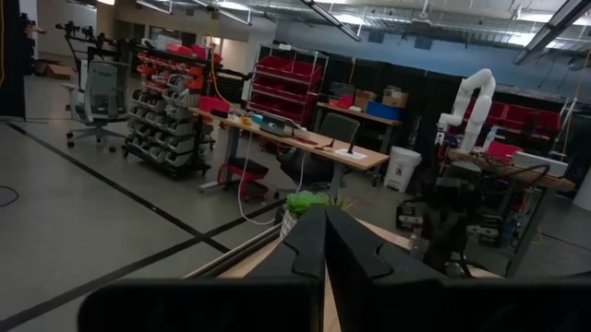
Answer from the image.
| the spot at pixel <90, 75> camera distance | 3.261 meters |
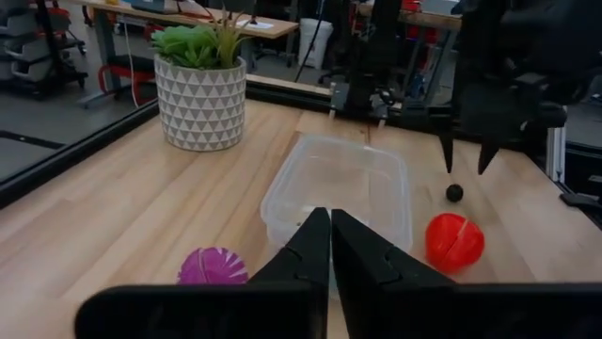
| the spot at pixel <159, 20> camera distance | 2.054 meters |
